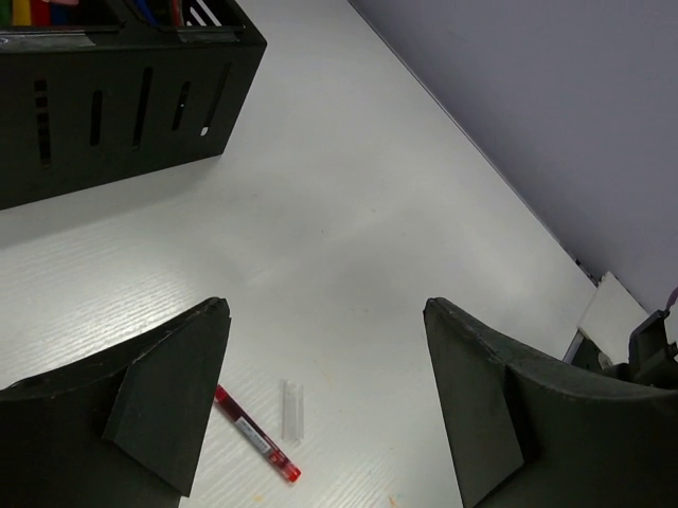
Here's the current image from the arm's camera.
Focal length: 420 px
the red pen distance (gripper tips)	178 mm.
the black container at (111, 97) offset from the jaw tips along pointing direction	165 mm.
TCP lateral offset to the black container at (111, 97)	Left by 141 mm.
